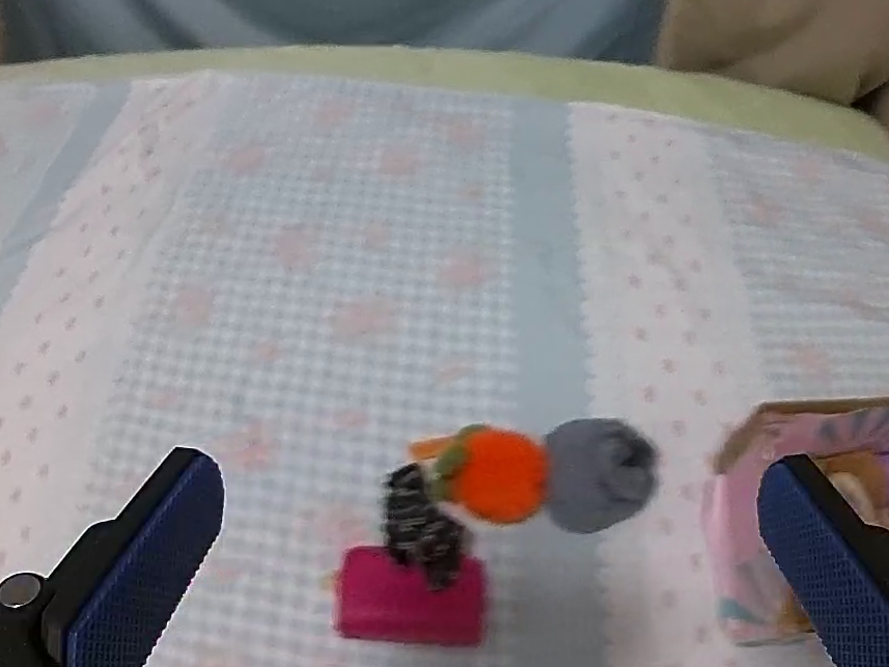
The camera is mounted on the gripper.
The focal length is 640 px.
In which direction, rightward or leftward from the camera, would a sideways sweep of the magenta block at 413,594 bring it into contact with the grey rolled soft ball at 601,476?
A) rightward
B) leftward
A

Which side of the magenta block at 413,594, left or right in the camera view, faces away from the grey rolled soft ball at 601,476?
A) right
B) left
B

Dragging the cardboard box at 741,573 to the left in the image: toward the centre or away from the centre?
A) toward the centre
B) away from the centre
A

